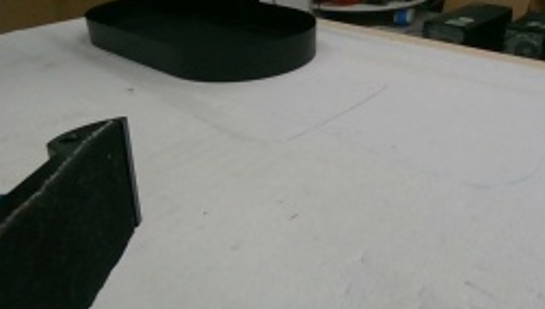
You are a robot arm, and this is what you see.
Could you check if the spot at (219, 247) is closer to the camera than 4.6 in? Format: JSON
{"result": false}
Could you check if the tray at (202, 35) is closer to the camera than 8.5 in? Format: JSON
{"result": false}
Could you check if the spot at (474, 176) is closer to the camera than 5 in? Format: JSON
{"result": false}
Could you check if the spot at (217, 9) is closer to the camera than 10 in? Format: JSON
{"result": false}
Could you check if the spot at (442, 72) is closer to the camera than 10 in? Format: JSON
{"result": false}
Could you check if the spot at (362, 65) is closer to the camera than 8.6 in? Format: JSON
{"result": false}
